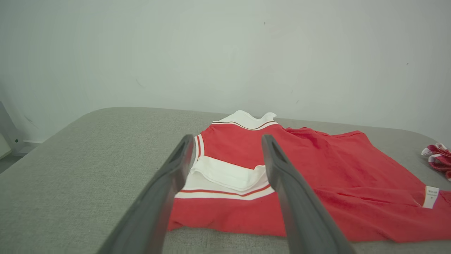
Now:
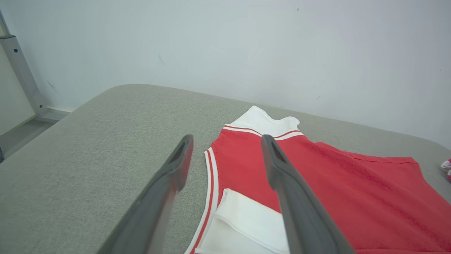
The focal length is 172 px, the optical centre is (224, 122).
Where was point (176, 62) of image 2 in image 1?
[153, 82]
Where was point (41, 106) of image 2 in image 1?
[16, 140]
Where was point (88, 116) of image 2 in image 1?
[58, 144]
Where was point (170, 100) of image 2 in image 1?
[144, 120]
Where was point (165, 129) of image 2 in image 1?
[138, 149]
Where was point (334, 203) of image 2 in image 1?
hidden
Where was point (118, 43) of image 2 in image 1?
[93, 69]
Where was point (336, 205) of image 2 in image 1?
hidden
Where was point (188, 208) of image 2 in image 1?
hidden
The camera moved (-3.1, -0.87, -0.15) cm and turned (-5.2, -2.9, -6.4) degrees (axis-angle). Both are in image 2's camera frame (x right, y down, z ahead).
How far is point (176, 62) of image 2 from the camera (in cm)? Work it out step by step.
In image 1: (153, 82)
Lens distortion: small
With the camera's turn undone = (153, 82) rotated by (5.2, 2.9, 6.4) degrees = (167, 59)
Parallax in x = 167 - 176 = -9 px, too small to triangulate
Depth by eye ≈ 57.6 cm
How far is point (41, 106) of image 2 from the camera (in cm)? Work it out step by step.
In image 1: (16, 140)
Lens distortion: too large to triangulate
Depth by eye ≈ 65.6 cm
